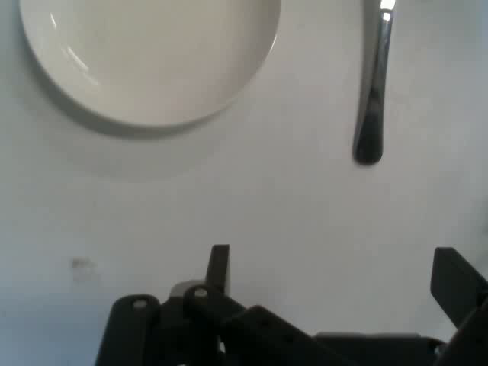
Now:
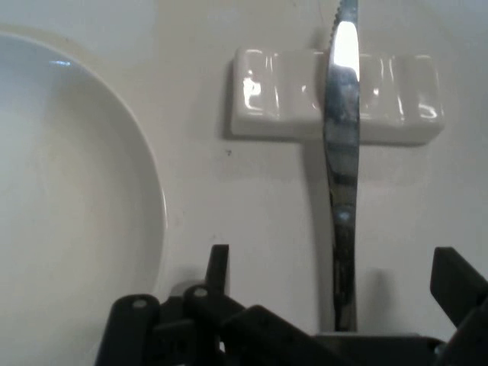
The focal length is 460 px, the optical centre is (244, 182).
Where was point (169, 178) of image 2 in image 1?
out of view
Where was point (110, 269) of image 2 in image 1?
[236, 38]
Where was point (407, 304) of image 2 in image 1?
[407, 80]
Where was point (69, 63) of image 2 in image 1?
out of view
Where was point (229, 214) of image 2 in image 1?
[306, 16]
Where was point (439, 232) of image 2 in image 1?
[433, 40]
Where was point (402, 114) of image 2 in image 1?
out of view
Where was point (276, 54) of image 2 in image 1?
out of view
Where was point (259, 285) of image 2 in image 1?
[321, 60]
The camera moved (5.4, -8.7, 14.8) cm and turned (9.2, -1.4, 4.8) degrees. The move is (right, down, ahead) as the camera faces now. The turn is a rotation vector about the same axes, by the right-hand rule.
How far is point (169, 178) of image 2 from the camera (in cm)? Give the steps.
In image 1: out of view, so can't triangulate
Depth by eye ≈ 22.0 cm
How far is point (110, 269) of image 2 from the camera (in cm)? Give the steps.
In image 1: (236, 38)
Lens distortion: small
Corrected for the turn = (236, 38) rotated by (-9.2, 1.4, -4.8) degrees = (239, 116)
Disparity in y = 116 - 269 = -153 px
Pixels from centre = 116 - 182 = -66 px
Depth = (focal length · move down - pixels from centre · move ahead) / disparity = (460 · (-8.7) - (-66) · 14.8) / (-153) = (-4002 - (-976.8)) / (-153) = -3025.2 / (-153) = 19.8 cm
